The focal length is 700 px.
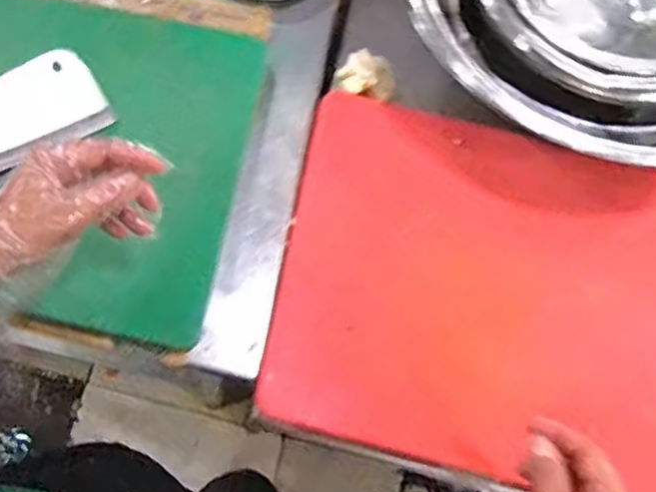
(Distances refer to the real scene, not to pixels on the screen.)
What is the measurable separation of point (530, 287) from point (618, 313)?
0.078 metres

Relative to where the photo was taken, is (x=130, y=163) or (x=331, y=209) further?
(x=331, y=209)

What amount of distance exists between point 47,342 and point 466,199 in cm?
98.0

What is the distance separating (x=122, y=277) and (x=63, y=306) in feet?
0.172

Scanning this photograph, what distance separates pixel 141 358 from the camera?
1377 millimetres

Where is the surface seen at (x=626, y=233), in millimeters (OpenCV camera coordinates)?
(257, -15, 664)

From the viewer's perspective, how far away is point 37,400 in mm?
1368

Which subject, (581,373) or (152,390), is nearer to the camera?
(581,373)

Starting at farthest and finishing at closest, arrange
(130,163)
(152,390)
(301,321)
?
(152,390)
(301,321)
(130,163)

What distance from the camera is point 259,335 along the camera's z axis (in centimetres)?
59.3

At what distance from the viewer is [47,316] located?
1.774ft

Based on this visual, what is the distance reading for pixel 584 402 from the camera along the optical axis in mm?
638

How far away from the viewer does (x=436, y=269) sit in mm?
637

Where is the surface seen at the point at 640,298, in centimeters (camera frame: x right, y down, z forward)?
(26.5, 4.2, 66.1)

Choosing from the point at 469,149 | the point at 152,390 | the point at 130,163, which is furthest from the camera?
the point at 152,390

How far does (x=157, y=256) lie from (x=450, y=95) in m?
0.318

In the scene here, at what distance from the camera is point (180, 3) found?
2.234 feet

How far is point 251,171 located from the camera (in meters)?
0.627

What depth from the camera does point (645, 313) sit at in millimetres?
659

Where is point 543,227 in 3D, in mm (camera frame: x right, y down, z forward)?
(188, -20, 660)

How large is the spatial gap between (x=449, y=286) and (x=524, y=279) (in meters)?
0.067

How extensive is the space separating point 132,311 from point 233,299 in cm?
8.7

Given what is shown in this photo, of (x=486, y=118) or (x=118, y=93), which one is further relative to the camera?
(x=486, y=118)
